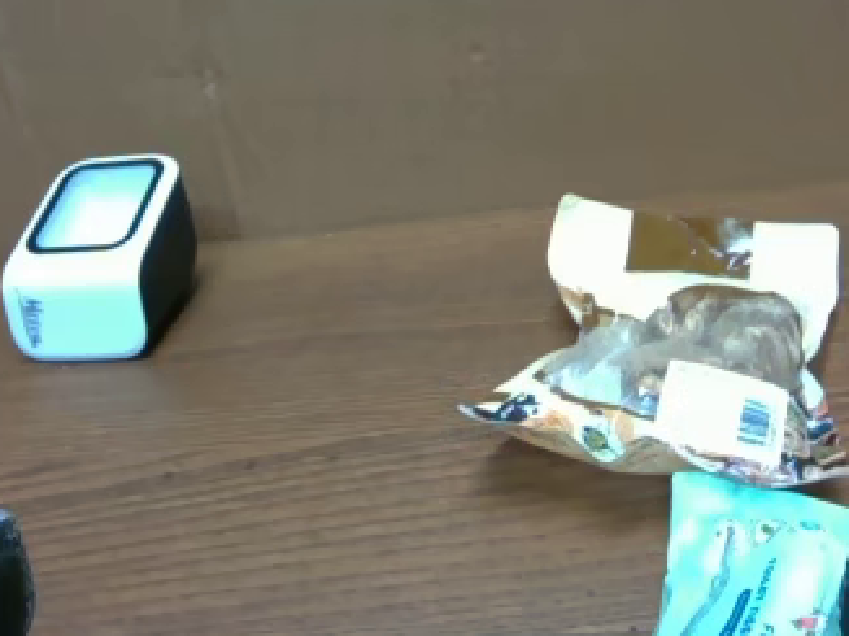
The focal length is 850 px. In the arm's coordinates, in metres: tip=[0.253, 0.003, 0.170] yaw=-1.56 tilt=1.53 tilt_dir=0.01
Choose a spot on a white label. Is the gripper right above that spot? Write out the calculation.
White label: at (741, 406)
Going straight down, the gripper lands: below the picture
Error right in the picture ≈ 0.109 m
Error up in the picture ≈ 0.212 m
Picture right, in the arm's axes = (cos(yaw), sin(yaw)) = (cos(-1.56), sin(-1.56)) = (0.011, -1.000)
Picture up, in the arm's axes = (-sin(yaw), cos(yaw)) = (1.000, 0.011)
Move = error right × picture right + error up × picture up = 0.109 × (0.011, -1.000) + 0.212 × (1.000, 0.011) = (0.213, -0.107) m
Goal = tip + move = (0.253, 0.003) + (0.213, -0.107) = (0.466, -0.104) m
Length of the move = √(0.213² + (-0.107)²) = 0.238 m
Lined up (within 0.02 m)? 0.238 ≥ 0.02, so no
